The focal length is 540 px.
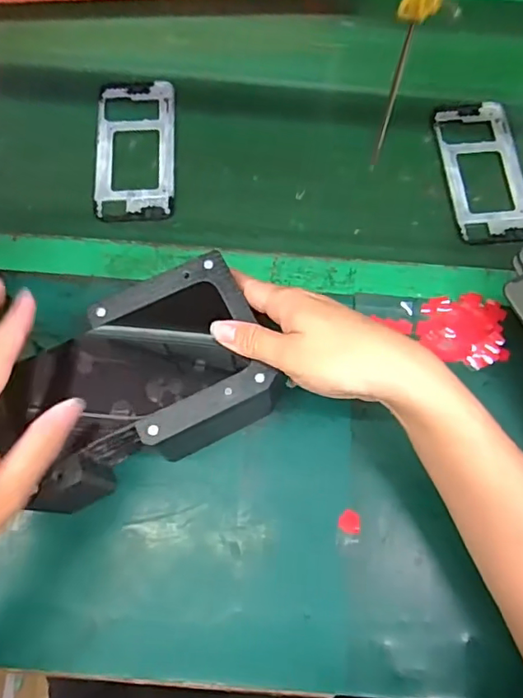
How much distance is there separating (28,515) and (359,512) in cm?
25.8

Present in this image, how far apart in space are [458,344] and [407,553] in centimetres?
17.5

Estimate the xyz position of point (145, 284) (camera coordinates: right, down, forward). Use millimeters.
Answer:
(-83, -46, 392)

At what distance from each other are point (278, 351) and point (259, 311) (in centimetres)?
4.6

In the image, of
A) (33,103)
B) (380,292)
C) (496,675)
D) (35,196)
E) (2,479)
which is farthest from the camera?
(33,103)

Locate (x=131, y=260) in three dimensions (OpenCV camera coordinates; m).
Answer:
(-0.117, -0.080, 0.497)

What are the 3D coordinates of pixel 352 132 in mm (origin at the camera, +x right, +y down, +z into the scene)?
(92, -216, 538)

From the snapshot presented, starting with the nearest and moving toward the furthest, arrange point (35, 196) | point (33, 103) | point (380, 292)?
point (380, 292)
point (35, 196)
point (33, 103)

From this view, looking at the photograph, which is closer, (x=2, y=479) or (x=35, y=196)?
(x=2, y=479)

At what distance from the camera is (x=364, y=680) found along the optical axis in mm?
382

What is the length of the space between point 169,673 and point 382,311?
12.74 inches

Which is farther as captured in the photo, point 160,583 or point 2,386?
point 160,583

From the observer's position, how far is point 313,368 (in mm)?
331

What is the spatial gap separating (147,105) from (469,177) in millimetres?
332

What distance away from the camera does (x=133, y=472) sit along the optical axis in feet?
1.450

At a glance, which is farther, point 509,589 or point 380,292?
point 380,292

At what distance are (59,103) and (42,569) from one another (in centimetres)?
48.9

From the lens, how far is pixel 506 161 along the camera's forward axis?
52.8 cm

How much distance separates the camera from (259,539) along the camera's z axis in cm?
41.2

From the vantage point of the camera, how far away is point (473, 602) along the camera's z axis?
394mm

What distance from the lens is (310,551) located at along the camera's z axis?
0.415 meters

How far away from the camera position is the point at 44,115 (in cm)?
60.1

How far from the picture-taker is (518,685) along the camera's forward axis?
36.3 centimetres
